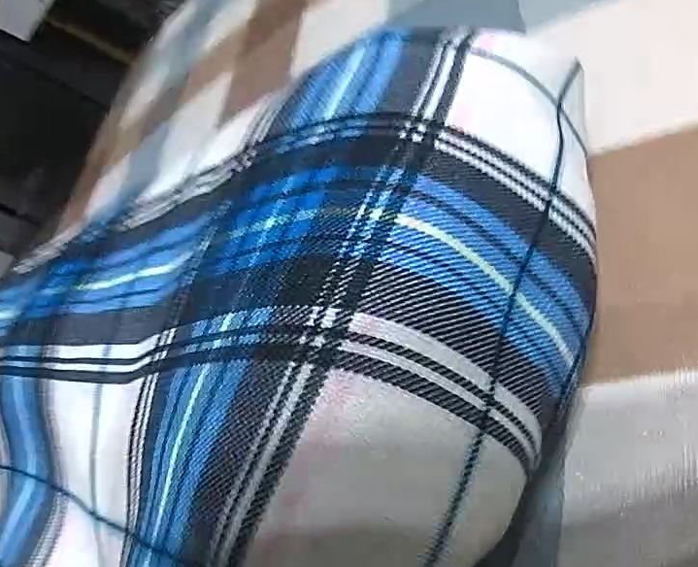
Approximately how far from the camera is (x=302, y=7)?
1.161 feet

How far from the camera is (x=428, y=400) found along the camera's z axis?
0.093 metres

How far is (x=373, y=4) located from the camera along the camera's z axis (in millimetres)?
295

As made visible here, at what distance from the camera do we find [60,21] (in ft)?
5.086

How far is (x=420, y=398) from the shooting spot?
3.65 inches

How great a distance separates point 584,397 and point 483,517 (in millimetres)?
59

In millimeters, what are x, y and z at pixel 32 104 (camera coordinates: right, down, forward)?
(-956, -626, 1680)

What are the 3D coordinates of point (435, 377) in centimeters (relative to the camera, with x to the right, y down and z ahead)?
(1.4, 1.4, 9.5)

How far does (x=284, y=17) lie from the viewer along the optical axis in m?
0.365

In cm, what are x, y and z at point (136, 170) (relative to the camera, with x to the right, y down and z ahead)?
(-15.4, -9.0, 42.9)

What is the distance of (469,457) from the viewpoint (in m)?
0.093

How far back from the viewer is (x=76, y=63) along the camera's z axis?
162.9cm

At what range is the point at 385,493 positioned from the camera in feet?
0.287
